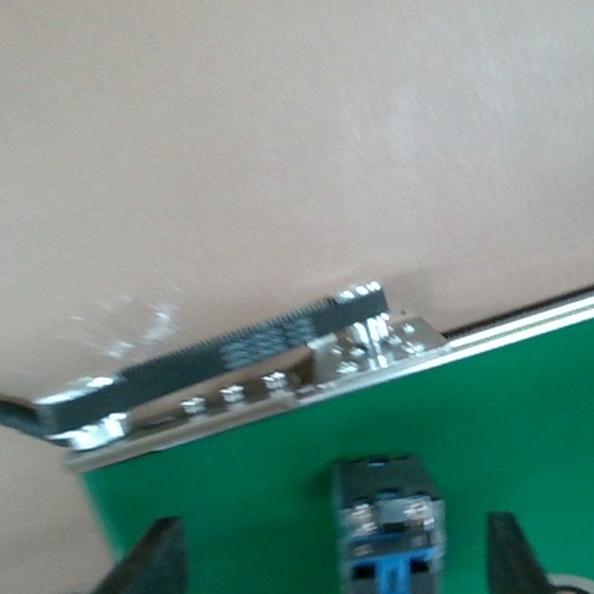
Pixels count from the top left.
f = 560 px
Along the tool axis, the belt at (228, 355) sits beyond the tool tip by 0.034 metres.
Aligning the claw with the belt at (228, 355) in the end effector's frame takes 0.040 metres to the left and 0.047 metres up.
